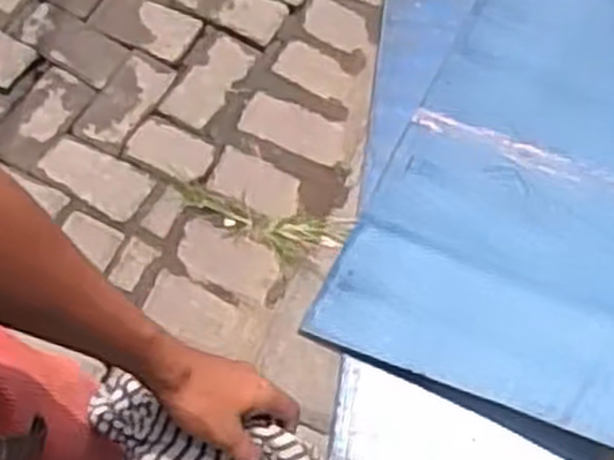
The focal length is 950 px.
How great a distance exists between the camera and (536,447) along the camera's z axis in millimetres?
1487

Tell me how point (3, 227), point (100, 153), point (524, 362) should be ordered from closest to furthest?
point (3, 227) < point (524, 362) < point (100, 153)

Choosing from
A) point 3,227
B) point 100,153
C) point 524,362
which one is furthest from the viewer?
point 100,153

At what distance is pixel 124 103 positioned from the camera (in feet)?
5.647

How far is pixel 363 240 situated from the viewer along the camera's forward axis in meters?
1.616

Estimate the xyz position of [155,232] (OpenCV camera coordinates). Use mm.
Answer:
(-258, 5, 1602)

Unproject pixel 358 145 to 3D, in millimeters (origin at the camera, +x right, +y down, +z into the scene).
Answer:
(89, -151, 1710)

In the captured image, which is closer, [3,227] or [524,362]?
[3,227]

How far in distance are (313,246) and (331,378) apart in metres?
0.229

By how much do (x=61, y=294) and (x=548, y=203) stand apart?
1216 mm

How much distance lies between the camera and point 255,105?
1729 millimetres

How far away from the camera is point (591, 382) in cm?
146.7

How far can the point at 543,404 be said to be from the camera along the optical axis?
1449mm

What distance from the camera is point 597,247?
5.183ft

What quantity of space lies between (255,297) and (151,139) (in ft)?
1.154

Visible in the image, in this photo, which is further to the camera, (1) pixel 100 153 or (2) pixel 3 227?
(1) pixel 100 153

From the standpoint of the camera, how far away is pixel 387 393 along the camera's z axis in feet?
5.004

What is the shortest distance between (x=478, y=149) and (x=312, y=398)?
538mm

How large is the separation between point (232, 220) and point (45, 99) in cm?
42.1

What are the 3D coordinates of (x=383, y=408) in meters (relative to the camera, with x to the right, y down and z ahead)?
(0.119, 0.281, 1.515)

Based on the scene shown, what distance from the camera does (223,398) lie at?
0.688m

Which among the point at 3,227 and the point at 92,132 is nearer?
the point at 3,227

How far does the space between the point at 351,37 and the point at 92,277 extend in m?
1.309
